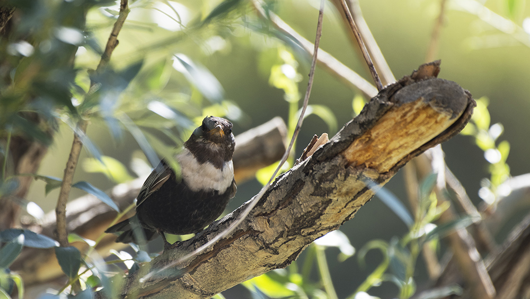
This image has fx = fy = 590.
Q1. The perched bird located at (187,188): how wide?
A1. About 9.6cm.

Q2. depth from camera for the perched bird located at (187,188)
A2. About 72.0cm.

